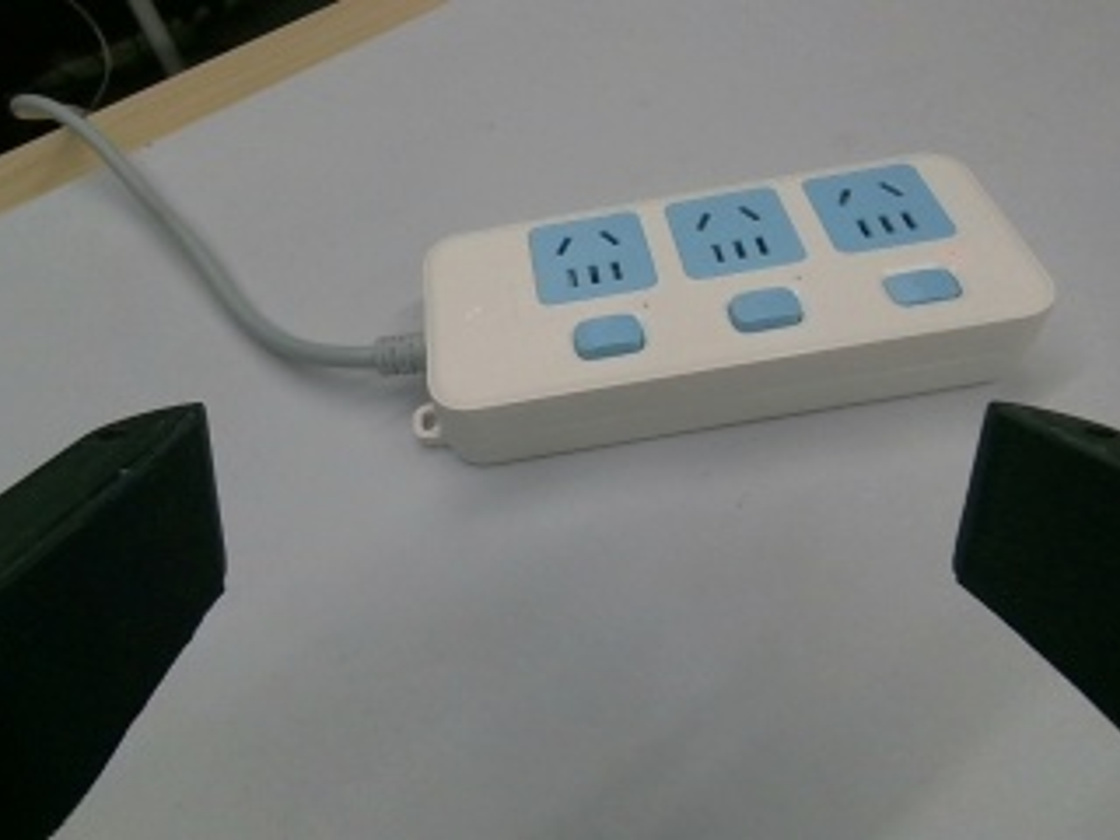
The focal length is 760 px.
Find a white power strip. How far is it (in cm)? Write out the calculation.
Location: (838, 288)
Endpoints: (428, 355), (1029, 255)
Span in pixels = √((1029 - 428)² + (355 - 255)²) = 609 px
Physical span ≈ 16.5 cm
Depth = focal length · physical span / span in pixels = 760 · 16.5 / 609 = 20.6 cm
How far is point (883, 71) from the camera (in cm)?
30.4
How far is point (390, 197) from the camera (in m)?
0.30
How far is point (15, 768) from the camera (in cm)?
6.0
